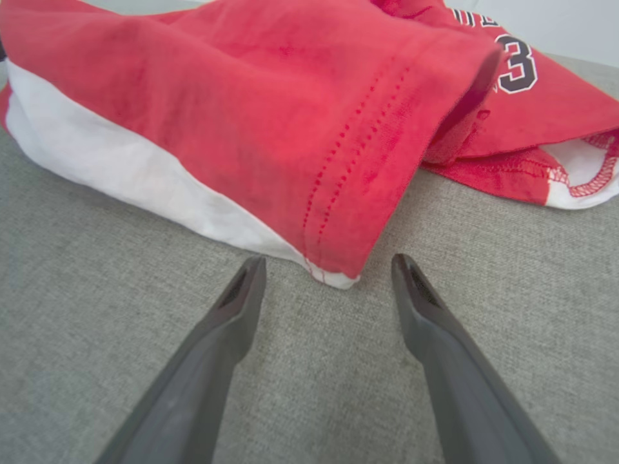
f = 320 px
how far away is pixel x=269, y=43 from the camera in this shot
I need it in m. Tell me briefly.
Roughly 0.111 meters.
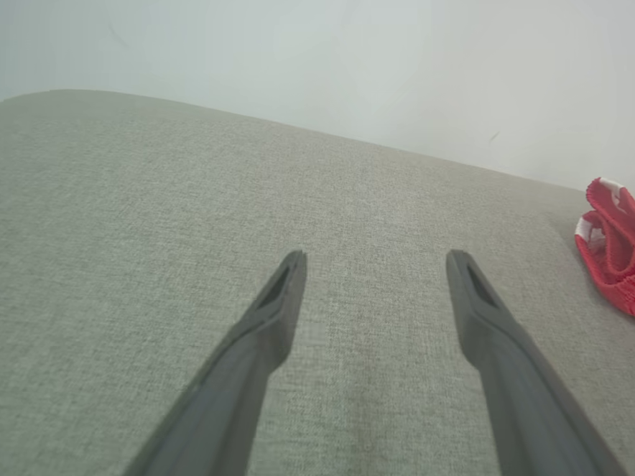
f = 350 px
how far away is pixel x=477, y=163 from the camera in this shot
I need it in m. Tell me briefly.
Roughly 0.584 meters.
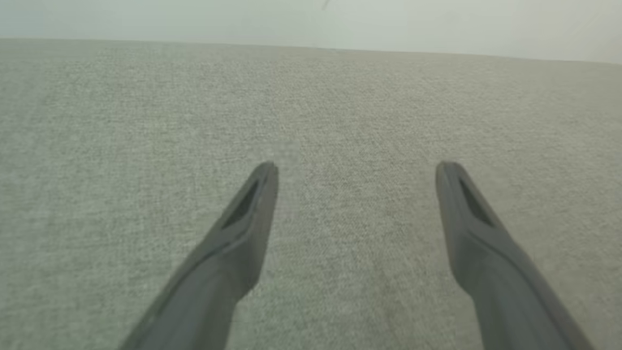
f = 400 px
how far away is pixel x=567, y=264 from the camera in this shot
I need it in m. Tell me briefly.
Roughly 0.145 meters.
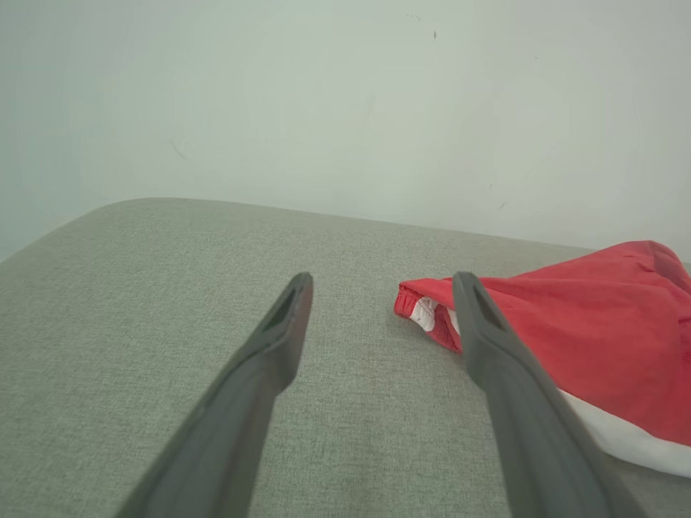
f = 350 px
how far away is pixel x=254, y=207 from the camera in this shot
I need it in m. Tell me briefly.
Roughly 0.477 meters.
